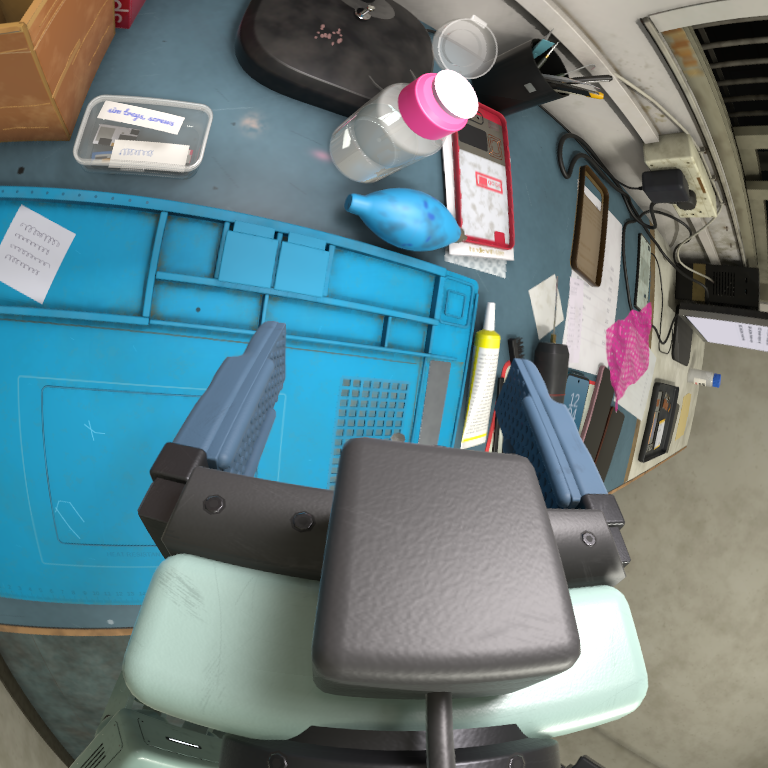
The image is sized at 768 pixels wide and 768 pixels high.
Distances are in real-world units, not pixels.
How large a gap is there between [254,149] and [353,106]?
0.082 m

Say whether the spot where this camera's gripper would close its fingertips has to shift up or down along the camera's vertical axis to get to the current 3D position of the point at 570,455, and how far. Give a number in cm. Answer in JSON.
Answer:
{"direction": "down", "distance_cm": 2.9}

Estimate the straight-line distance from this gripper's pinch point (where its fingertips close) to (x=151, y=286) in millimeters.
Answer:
160

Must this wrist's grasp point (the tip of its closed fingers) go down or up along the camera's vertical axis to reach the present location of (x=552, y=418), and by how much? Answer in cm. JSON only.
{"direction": "down", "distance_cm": 1.9}

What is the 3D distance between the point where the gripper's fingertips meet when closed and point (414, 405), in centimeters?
17.3

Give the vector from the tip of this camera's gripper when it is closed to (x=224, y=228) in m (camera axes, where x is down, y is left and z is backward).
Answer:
(-0.092, 0.107, -0.053)

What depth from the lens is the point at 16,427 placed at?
16.0 cm

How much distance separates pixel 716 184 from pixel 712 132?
0.139 m

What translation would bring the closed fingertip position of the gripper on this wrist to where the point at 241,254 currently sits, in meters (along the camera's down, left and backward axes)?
(-0.076, 0.097, -0.061)

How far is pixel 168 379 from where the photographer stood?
216 mm

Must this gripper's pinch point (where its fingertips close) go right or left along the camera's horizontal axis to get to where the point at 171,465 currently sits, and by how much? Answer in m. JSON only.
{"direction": "left", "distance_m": 0.057}

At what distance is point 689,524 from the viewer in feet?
4.356

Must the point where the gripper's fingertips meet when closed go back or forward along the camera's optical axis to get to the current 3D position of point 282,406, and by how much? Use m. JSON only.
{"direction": "forward", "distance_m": 0.105}

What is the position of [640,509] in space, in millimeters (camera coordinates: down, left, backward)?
(656, -1341, -1574)

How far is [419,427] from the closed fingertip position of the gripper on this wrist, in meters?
0.185

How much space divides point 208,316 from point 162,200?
0.083 m

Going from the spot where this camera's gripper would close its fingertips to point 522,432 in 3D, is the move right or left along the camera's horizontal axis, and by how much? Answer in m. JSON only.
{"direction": "right", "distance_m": 0.046}

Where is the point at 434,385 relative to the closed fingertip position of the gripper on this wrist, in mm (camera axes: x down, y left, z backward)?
(8, -40, -177)

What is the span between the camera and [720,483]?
122.4 centimetres

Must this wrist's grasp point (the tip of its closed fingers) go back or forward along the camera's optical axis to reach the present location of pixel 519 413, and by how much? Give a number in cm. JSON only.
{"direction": "back", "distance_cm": 2.0}
